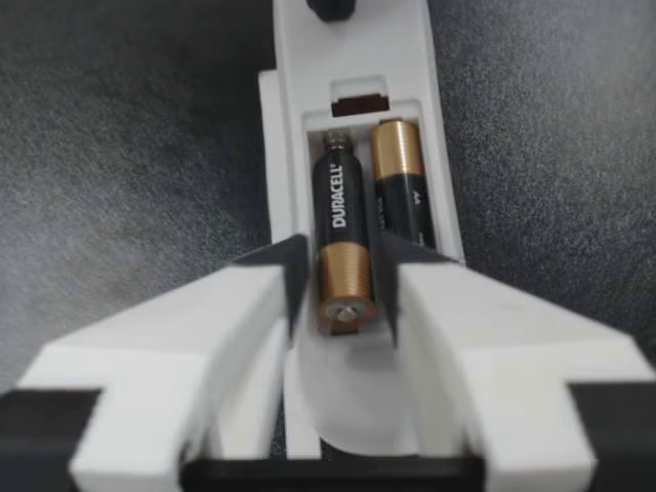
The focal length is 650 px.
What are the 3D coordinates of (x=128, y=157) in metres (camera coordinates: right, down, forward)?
(-0.062, -0.031, 0.207)

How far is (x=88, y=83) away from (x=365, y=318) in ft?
0.421

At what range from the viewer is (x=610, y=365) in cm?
6.4

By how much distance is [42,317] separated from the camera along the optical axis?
0.193 meters

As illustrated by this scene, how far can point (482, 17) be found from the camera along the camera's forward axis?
0.210 meters

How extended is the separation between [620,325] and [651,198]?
0.039 metres

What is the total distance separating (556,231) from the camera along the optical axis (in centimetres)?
18.7

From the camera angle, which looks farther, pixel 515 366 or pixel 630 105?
pixel 630 105

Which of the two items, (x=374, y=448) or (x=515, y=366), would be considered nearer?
(x=515, y=366)

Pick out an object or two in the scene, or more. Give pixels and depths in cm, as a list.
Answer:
- battery (340, 257): 15.7 cm

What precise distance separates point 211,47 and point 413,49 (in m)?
0.073

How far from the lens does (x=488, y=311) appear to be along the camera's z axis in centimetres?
7.9

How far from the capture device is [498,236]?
0.188 metres

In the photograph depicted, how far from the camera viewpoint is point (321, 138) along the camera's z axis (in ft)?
0.588

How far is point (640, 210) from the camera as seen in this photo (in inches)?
7.36

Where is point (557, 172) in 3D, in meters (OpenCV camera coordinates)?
(0.068, -0.024, 0.192)

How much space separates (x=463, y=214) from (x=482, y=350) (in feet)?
0.424
